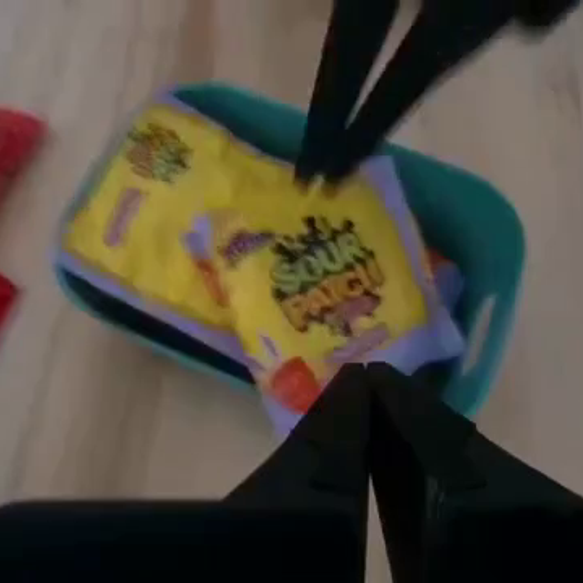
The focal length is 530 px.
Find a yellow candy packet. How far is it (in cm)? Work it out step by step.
Location: (316, 253)
Edge pixels: (228, 307), (415, 224)
Apparent size = √((415 − 228)² + (307 − 224)²) = 205 px
Physical size ≈ 7.4 cm
Distance = focal length × physical size / apparent size = 530 × 7.4 / 205 = 19.1 cm
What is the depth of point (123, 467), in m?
0.205
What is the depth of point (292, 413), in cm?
16.9
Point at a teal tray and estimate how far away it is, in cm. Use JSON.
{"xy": [472, 227], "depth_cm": 19.9}
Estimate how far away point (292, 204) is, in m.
0.189
